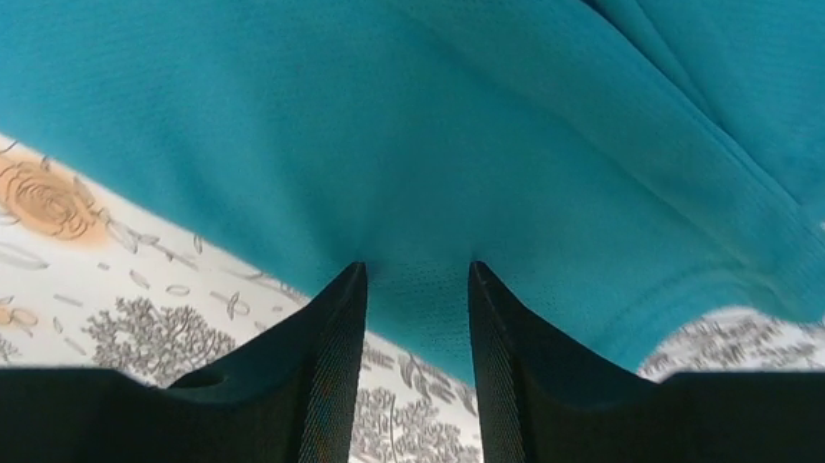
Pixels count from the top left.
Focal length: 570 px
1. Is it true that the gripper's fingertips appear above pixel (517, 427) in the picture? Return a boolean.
True.
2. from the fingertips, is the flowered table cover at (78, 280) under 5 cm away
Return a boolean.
False
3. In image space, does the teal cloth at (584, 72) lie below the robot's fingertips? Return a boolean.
False.
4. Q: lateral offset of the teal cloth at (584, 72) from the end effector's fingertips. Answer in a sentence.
The left-right offset of the teal cloth at (584, 72) with respect to the end effector is 4 cm right.
